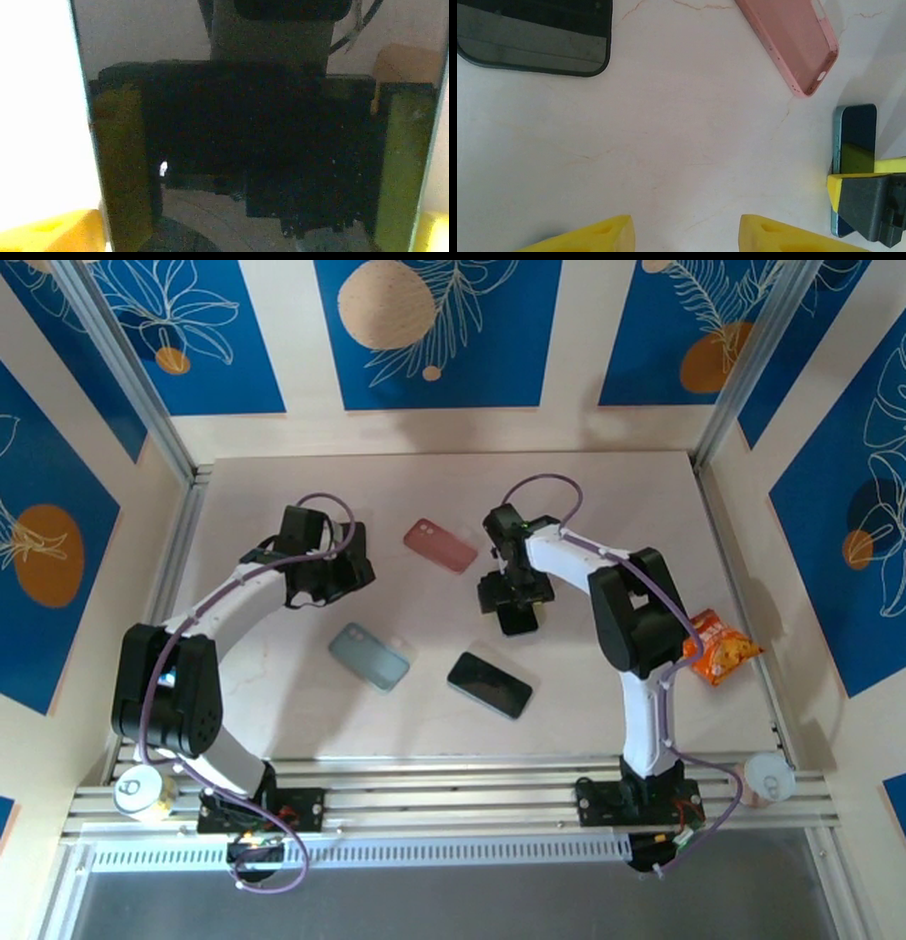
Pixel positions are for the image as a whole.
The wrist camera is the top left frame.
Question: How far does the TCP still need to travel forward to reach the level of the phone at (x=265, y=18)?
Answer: about 0.007 m

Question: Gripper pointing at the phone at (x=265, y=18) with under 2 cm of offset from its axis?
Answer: nope

